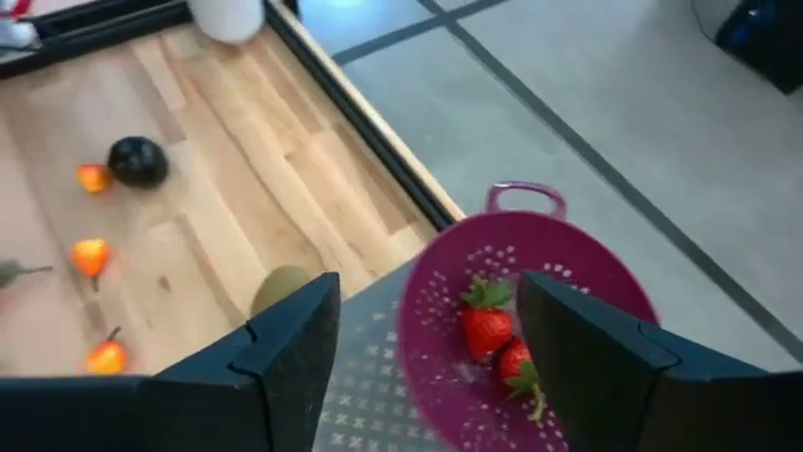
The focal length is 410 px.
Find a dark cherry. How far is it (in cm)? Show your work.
Pixel: (138, 163)
Opposite edges: (138, 137), (138, 187)
Apparent span = 187 - 137 = 50 px
Physical span ≈ 5.4 cm
Depth = focal length * physical span / apparent span = 410 * 5.4 / 50 = 44.3 cm
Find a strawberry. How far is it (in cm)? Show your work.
Pixel: (486, 320)
Opposite edges: (483, 281), (489, 353)
Apparent span = sqrt((489 - 483)^2 + (353 - 281)^2) = 72 px
Physical span ≈ 4.7 cm
Depth = focal length * physical span / apparent span = 410 * 4.7 / 72 = 26.8 cm
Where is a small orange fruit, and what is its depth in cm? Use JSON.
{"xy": [93, 175], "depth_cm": 44.2}
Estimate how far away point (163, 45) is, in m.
0.572
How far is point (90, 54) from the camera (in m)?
0.551
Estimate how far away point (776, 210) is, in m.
1.642
